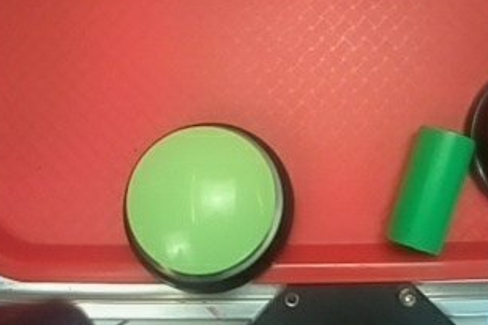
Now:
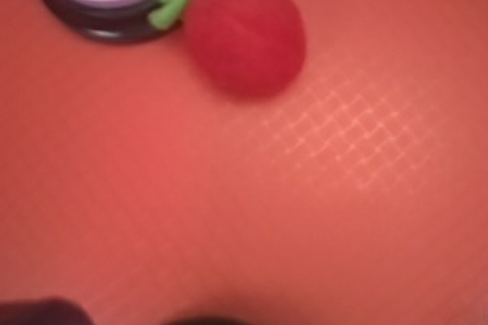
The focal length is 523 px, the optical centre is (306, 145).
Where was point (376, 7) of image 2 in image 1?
out of view
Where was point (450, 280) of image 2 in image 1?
[396, 73]
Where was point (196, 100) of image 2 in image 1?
out of view
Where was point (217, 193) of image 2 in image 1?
[196, 30]
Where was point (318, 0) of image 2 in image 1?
out of view
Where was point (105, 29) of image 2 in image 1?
out of view
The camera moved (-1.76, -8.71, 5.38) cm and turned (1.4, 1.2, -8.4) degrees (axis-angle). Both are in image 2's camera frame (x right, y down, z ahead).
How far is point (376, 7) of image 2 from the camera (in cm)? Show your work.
Match in image 1: out of view, so can't triangulate
Estimated depth ≈ 24.8 cm
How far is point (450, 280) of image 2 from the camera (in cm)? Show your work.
Match in image 1: (396, 73)
Lens distortion: small
Corrected for the turn = (396, 73) rotated by (-1.4, -1.2, 8.4) degrees = (393, 99)
Parallax in y = 99 − 280 = -181 px
Pixels from centre = 99 − 145 = -46 px
Depth = (focal length × move down − pixels from centre × move ahead) ÷ parallax = (523 × (-8.71) − (-46) × 5.38) ÷ (-181) = (-4555.33 − (-247.48)) ÷ (-181) = -4307.85 ÷ (-181) = 23.8 cm
